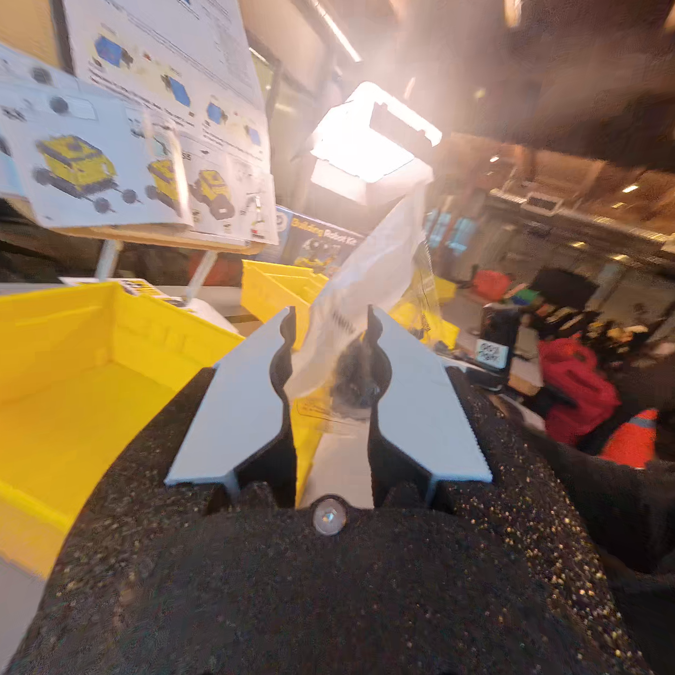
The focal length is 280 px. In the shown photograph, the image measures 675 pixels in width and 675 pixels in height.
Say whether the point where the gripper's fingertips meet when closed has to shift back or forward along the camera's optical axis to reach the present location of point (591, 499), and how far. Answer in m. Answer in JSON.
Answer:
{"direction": "forward", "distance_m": 0.200}

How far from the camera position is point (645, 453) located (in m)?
1.241

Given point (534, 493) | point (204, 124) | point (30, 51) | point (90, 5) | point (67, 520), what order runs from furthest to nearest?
point (204, 124) > point (90, 5) > point (30, 51) > point (67, 520) > point (534, 493)

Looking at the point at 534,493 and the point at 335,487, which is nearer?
the point at 534,493

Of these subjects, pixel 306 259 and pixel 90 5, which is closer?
pixel 90 5

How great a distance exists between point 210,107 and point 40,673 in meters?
0.563

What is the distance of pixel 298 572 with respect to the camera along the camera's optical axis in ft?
0.148

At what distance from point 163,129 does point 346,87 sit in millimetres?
968

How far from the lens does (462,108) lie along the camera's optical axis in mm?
3493

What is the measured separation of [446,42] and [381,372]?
15.793 ft

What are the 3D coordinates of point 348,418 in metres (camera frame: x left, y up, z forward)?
(-0.007, -0.050, 0.174)

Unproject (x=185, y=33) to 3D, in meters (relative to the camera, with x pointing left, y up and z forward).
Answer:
(0.211, 0.424, 0.394)

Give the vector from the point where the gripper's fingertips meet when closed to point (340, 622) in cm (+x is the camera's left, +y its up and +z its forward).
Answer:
(0.0, -5.5, -11.2)

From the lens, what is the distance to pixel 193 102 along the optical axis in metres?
0.398

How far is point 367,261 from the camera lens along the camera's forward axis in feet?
0.436

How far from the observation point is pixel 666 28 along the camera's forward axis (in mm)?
2309

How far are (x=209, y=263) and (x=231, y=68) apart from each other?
31.2cm

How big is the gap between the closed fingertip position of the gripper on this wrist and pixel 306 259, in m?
0.655

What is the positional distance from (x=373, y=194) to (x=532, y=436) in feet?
2.362

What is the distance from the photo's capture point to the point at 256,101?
497 millimetres

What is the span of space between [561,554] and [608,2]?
13.968 feet

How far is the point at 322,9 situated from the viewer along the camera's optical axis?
289.7cm

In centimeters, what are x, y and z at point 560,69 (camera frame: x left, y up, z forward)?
(-227.4, 273.6, 288.7)

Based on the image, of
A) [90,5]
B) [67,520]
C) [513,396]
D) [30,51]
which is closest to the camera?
[67,520]

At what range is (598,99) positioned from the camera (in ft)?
9.369

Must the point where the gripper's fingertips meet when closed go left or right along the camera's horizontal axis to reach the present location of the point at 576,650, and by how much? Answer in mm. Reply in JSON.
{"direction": "right", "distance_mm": 32}

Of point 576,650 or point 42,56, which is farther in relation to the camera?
point 42,56
